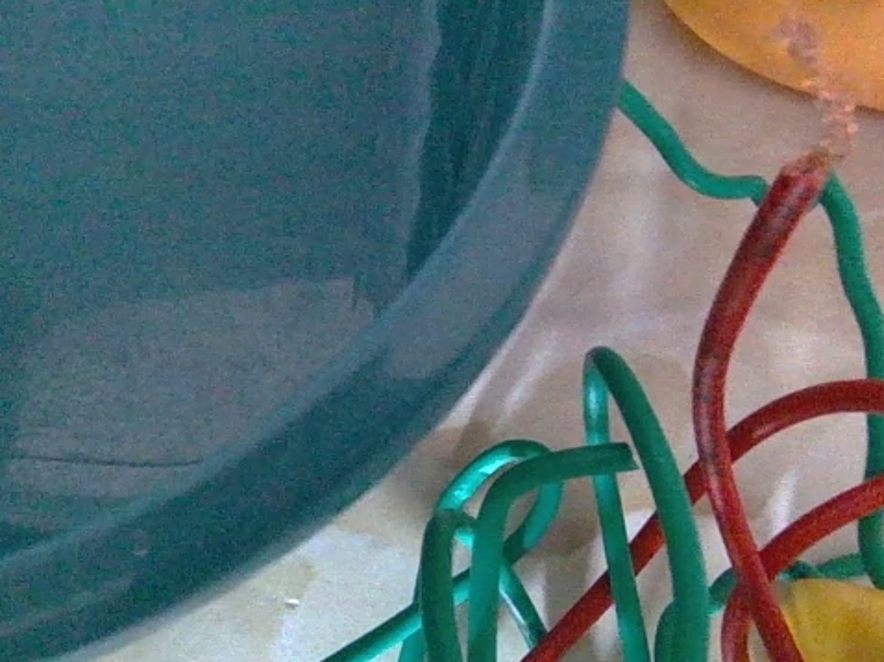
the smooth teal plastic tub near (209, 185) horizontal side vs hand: left
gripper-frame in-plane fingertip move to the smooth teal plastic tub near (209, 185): left by 3.1 centimeters, up by 4.6 centimeters
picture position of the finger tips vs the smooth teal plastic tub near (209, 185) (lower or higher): lower
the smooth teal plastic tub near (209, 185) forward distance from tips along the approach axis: 3.9 centimeters
